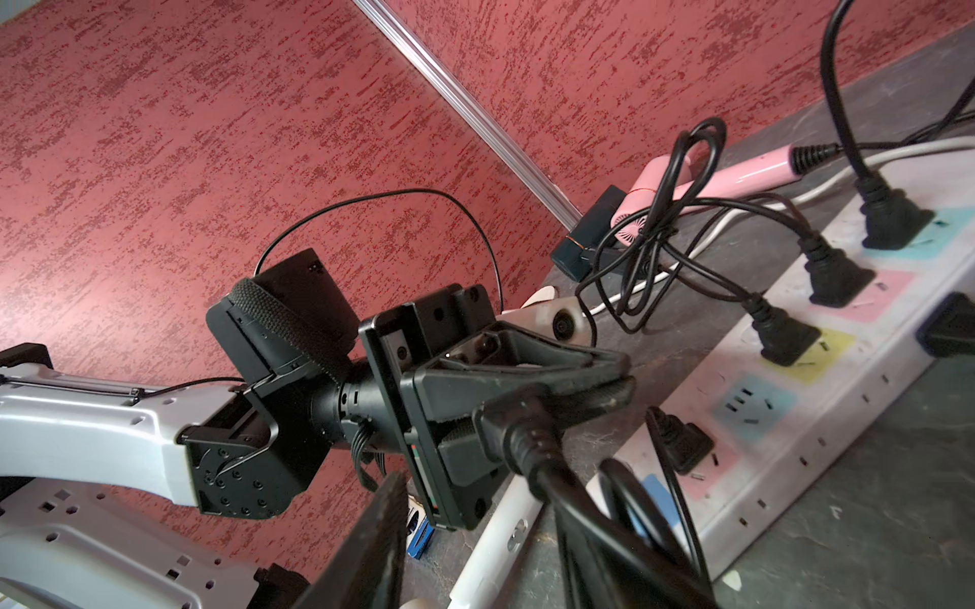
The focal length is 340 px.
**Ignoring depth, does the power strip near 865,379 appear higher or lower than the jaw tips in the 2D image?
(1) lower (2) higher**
(2) higher

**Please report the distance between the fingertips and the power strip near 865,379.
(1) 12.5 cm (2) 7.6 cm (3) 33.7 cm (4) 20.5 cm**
(4) 20.5 cm

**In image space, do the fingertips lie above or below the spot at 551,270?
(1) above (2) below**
(2) below

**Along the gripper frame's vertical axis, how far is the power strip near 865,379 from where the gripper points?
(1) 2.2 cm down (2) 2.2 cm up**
(1) 2.2 cm down

